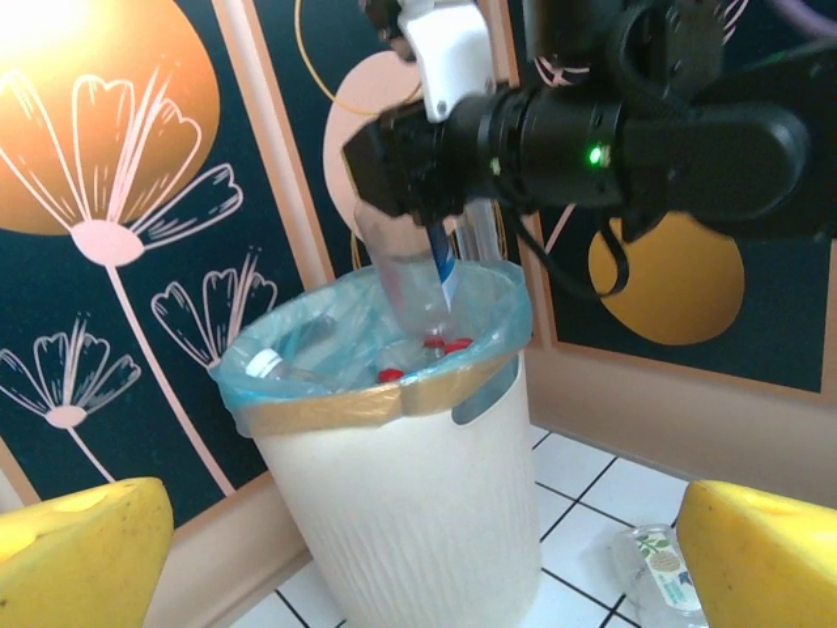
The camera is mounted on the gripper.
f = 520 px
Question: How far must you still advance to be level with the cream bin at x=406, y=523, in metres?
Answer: About 0.208 metres.

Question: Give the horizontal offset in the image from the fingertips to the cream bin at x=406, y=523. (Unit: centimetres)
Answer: 1.0 centimetres left.

